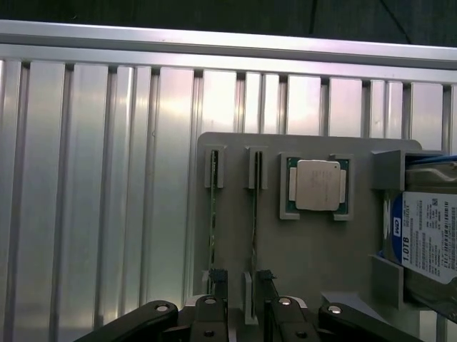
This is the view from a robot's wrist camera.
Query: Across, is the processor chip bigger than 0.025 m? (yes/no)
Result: Yes.
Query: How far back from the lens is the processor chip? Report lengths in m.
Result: 0.240 m.
